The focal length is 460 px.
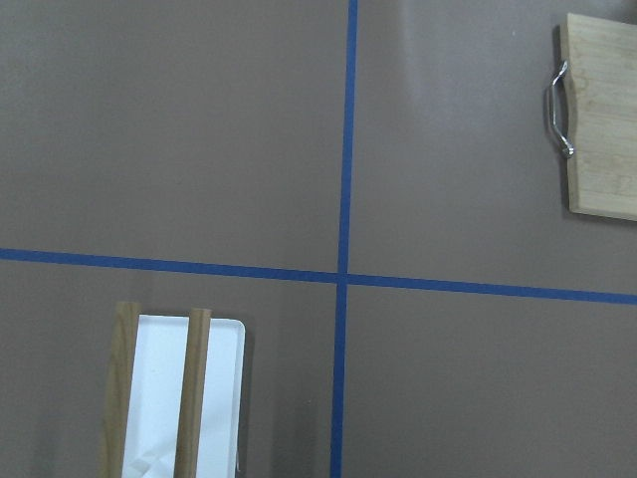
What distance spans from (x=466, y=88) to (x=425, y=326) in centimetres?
26.5

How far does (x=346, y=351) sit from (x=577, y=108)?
0.362m

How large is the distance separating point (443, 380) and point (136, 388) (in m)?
0.278

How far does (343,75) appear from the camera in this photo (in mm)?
498

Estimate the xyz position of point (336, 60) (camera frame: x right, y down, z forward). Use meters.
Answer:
(0.019, -0.196, 0.501)

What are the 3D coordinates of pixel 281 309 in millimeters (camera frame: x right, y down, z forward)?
(-35, 63, 434)

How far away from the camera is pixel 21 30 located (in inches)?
18.57

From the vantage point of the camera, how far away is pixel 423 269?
457 millimetres

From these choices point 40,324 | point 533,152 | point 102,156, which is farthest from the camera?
point 533,152

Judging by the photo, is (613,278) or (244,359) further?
(613,278)

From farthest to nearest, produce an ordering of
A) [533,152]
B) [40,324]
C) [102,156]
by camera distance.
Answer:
1. [533,152]
2. [102,156]
3. [40,324]

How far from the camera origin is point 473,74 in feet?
1.688

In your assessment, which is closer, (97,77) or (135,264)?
(135,264)

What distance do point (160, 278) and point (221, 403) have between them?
0.415 feet

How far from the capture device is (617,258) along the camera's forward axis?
481mm

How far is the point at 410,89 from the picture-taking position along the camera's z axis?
50.2cm

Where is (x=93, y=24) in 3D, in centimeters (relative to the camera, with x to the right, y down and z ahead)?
(-23.6, -22.7, 48.2)

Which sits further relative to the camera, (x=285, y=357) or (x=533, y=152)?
(x=533, y=152)

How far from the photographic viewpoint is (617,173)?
487 millimetres

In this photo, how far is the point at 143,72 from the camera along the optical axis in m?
0.475

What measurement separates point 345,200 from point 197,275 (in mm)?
162

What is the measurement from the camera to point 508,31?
1.747 ft

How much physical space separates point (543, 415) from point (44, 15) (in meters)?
0.640
